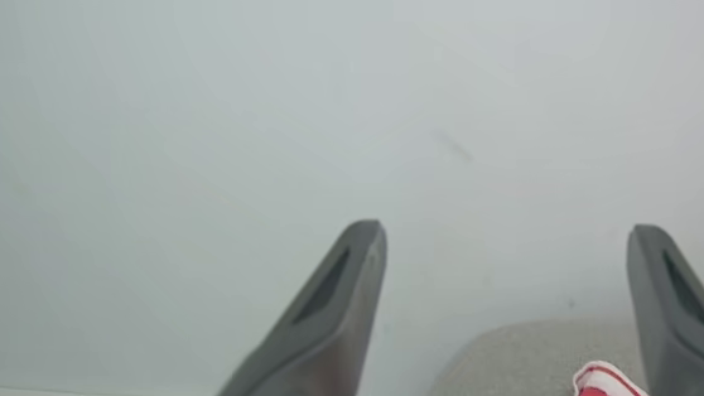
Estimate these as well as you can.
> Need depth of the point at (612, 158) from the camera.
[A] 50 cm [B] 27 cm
A
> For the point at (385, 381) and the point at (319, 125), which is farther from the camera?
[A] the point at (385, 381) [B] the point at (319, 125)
A
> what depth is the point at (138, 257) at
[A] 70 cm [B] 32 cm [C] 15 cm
A
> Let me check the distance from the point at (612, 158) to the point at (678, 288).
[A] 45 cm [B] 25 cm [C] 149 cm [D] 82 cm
A
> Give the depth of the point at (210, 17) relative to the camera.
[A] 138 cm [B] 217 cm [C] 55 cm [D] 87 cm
C
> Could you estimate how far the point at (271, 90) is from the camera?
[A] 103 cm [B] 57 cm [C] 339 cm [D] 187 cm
B
